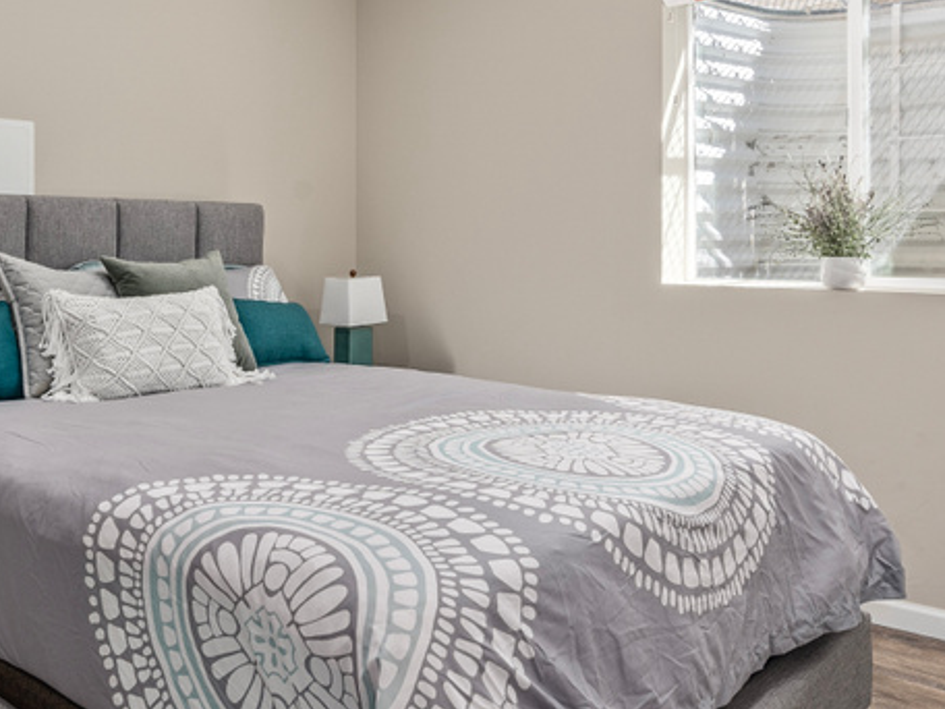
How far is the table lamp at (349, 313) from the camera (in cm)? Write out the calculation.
Endpoints: (353, 273), (353, 364)
Actual size ≈ 36.8 cm
Size in the image = 364 - 273 = 91 px
Focal length ≈ 1020 px
Distance = focal length · actual size / size in the image = 1020 · 36.8 / 91 = 412.5 cm
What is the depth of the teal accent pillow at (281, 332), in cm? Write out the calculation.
Endpoints: (233, 301), (327, 361)
Actual size ≈ 37.8 cm
Size in the image = √((327 - 233)² + (361 - 301)²) = 112 px
Distance = focal length · actual size / size in the image = 1020 · 37.8 / 112 = 344.2 cm
